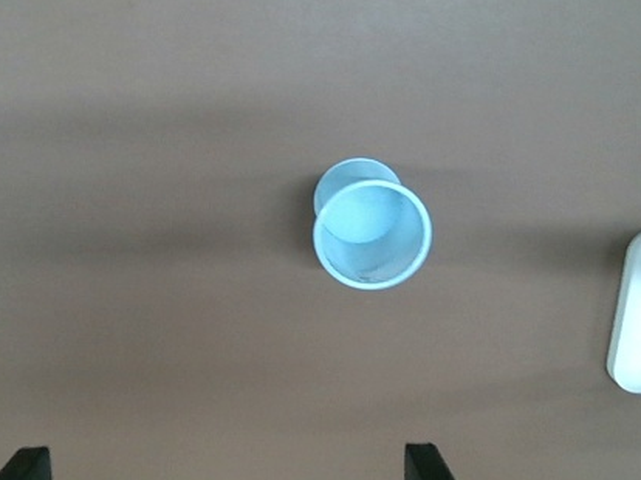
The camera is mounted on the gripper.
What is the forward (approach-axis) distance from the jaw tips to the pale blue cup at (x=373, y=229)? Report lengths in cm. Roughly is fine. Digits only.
39
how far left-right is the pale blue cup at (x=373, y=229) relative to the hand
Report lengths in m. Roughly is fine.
0.11 right
